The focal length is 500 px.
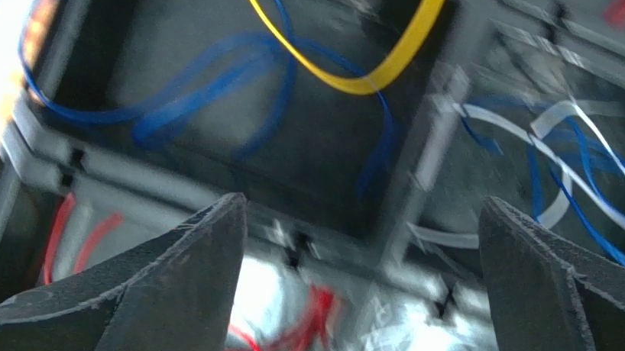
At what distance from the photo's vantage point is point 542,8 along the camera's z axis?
186mm

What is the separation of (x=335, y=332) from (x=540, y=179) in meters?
0.15

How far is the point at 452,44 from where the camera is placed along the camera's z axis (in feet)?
0.59

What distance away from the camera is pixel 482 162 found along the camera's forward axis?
0.27 m

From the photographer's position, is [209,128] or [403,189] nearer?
[403,189]

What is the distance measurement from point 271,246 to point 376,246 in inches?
1.57

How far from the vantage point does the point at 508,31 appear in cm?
18.8

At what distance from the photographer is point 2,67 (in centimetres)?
31.3

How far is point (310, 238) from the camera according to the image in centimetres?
19.1

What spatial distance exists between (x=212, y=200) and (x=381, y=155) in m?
0.11

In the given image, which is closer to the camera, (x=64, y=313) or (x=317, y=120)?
(x=64, y=313)

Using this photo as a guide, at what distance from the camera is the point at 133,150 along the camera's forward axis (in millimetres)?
254

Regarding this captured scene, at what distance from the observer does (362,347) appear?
0.20 meters

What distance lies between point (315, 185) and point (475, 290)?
10.3 cm

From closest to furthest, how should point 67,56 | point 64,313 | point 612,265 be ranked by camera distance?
point 64,313
point 612,265
point 67,56

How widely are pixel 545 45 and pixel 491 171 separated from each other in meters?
0.10

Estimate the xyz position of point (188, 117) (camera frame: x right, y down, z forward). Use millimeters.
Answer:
(-64, -31, 267)

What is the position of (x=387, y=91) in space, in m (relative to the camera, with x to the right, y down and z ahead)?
(0.041, -0.046, 0.264)

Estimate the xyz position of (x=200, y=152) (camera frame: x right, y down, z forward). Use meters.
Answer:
(-0.058, -0.013, 0.268)

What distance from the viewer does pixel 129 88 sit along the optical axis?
0.871ft

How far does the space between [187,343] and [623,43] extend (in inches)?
7.61

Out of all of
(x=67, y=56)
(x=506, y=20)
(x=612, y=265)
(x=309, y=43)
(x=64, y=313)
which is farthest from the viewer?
(x=309, y=43)

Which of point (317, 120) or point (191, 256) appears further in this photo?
point (317, 120)
